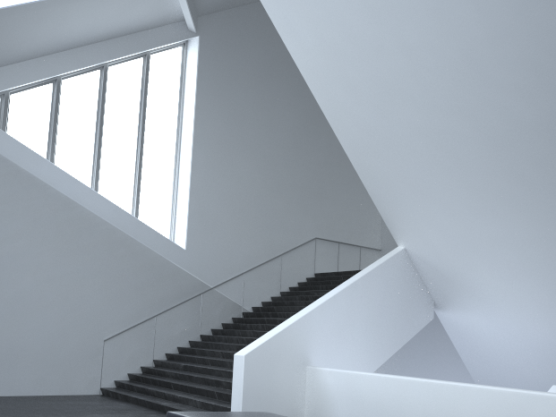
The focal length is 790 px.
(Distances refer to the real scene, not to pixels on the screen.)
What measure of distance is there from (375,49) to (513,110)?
2.49 m

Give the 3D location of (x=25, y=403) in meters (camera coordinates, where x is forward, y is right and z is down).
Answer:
(15.57, -5.03, 3.88)

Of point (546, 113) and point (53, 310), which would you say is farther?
point (53, 310)

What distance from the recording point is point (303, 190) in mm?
24310

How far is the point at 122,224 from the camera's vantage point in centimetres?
1931

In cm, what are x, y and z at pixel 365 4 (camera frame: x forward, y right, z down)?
(1181, 129, -301)

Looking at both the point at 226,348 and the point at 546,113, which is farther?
the point at 226,348

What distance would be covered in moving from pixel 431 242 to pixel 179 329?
7284 millimetres

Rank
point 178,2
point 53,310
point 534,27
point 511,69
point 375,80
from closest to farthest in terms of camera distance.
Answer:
point 534,27 → point 511,69 → point 375,80 → point 53,310 → point 178,2

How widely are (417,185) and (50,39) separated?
880 centimetres

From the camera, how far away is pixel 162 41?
814 inches

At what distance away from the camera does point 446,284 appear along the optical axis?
17600 millimetres

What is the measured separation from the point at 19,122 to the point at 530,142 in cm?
1173

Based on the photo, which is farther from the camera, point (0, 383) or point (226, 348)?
point (226, 348)

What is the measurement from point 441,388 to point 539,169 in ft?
11.5

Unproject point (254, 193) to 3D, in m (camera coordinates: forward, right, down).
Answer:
(22.77, -0.67, -0.42)

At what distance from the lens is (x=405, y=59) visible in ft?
39.8

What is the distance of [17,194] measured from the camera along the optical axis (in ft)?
56.8

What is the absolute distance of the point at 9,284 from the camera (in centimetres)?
1701

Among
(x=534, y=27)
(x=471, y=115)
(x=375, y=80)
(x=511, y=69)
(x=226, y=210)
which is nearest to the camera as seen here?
(x=534, y=27)

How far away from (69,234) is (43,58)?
13.3 ft

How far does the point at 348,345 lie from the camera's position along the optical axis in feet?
51.1

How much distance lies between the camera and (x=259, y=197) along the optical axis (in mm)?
22882
